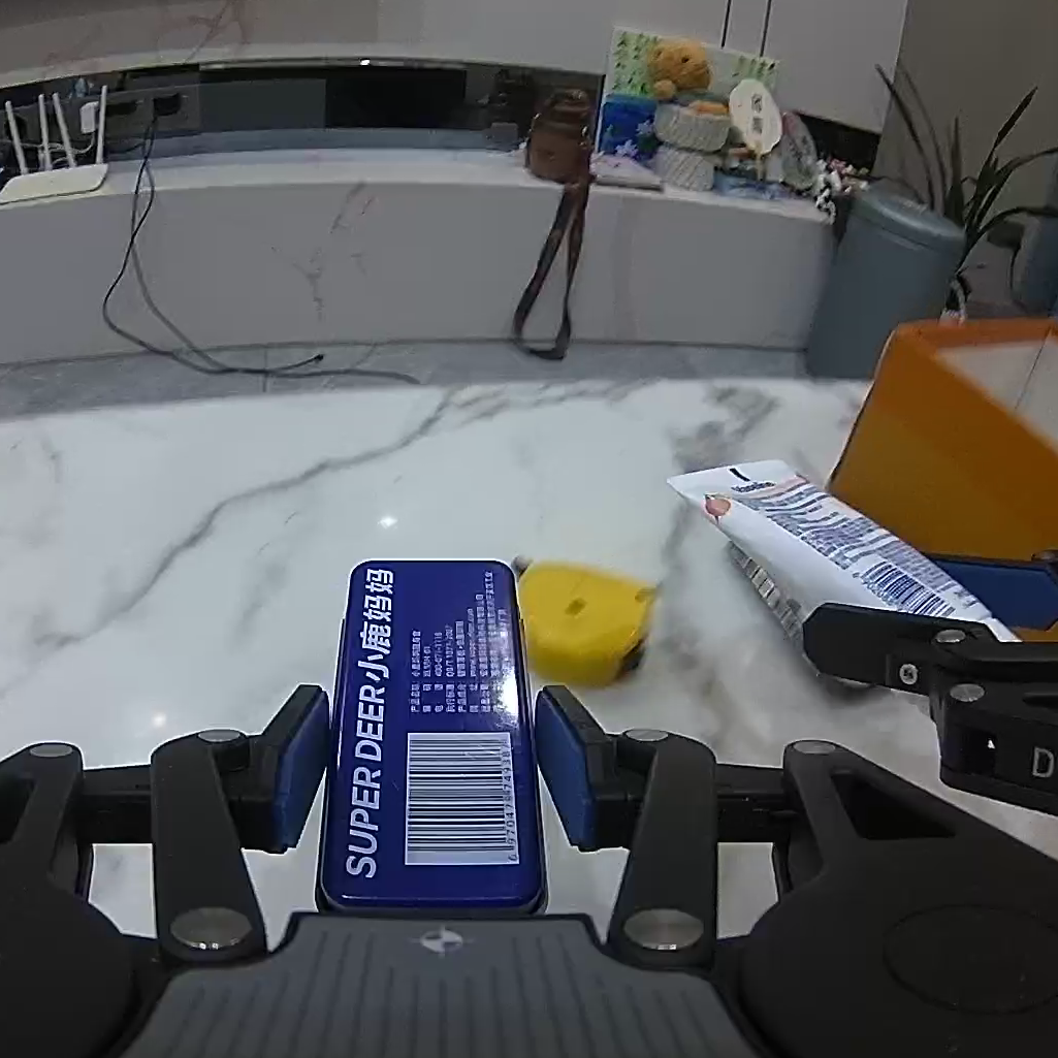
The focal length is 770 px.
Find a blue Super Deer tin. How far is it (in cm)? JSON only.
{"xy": [430, 709], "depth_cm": 14.0}
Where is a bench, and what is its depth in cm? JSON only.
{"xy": [23, 553], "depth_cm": 30.7}
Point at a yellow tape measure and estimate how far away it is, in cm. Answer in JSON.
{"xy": [587, 620], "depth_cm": 27.6}
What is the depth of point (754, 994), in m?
0.050
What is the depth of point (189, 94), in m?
1.201
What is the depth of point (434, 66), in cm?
128.2
